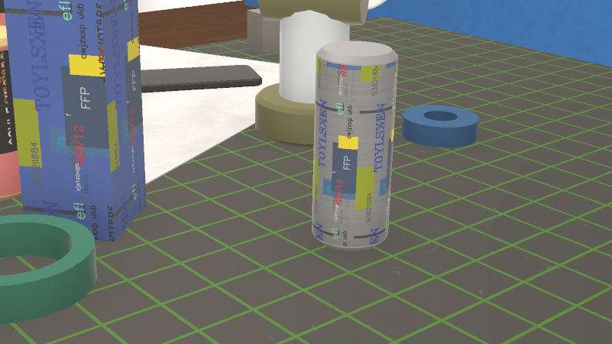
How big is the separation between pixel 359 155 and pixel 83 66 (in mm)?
185

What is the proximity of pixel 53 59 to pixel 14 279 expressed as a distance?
0.488 ft

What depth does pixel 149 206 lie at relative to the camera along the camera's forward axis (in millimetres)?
681

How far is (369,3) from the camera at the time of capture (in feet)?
3.59

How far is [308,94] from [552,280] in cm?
31.4

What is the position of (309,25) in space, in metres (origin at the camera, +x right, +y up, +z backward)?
(0.003, 0.128, -0.796)

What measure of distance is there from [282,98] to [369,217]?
10.07 inches

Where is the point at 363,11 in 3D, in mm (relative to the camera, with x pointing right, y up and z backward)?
(51, 142, -805)

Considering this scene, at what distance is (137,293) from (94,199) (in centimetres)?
9.0

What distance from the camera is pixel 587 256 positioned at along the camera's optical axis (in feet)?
2.02

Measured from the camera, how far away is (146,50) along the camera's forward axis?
45.36 inches

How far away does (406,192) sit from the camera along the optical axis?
718mm

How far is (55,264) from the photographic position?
53.4cm

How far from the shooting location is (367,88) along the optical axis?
1.876 feet

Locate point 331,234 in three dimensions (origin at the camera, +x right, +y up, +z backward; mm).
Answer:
(17, -42, -610)

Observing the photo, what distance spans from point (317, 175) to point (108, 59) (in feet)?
0.51

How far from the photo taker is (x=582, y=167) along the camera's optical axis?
0.78 meters

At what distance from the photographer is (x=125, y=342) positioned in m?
0.50
